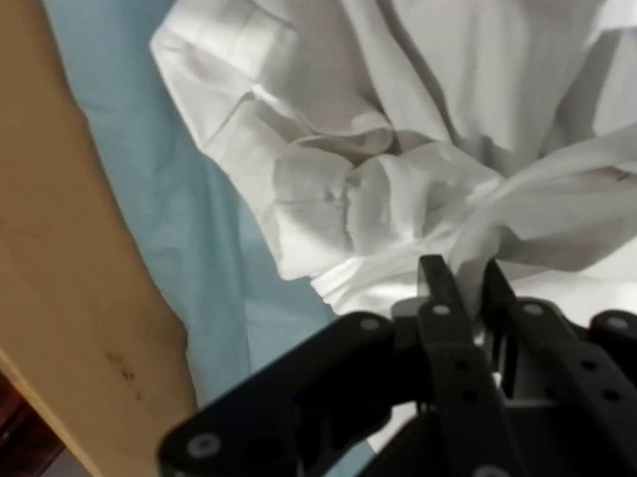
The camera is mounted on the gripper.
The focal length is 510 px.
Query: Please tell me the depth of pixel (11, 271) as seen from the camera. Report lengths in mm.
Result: Depth: 354 mm.
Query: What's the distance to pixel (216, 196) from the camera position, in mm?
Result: I'd say 414 mm.
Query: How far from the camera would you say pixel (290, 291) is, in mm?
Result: It's about 477 mm away.
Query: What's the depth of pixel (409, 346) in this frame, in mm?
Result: Close to 119 mm.
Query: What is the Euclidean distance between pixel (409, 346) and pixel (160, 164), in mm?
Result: Roughly 295 mm.
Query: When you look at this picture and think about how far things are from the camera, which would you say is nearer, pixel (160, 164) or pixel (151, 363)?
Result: Pixel (160, 164), it seems.
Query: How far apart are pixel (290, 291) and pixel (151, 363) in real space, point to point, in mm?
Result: Estimated: 209 mm.
